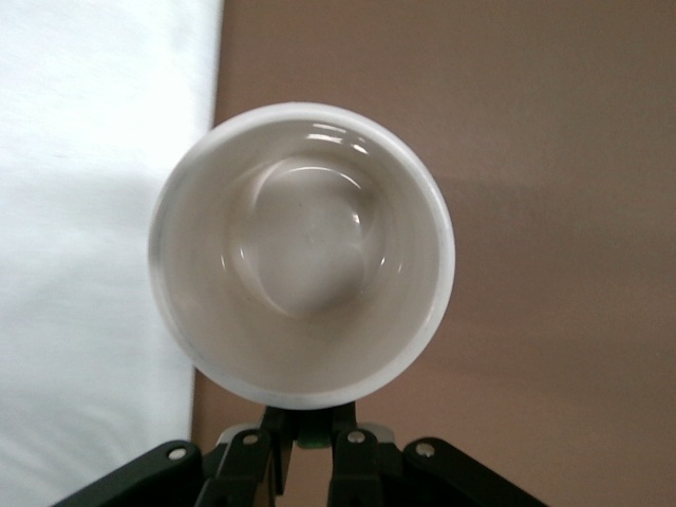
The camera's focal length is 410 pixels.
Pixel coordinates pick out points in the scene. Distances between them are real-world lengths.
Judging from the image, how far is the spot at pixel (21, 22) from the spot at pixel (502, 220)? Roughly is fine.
Just about 31 cm.
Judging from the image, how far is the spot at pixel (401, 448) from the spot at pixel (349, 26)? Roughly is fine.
Just about 27 cm.
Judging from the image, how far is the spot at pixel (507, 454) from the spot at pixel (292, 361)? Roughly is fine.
Just about 20 cm.
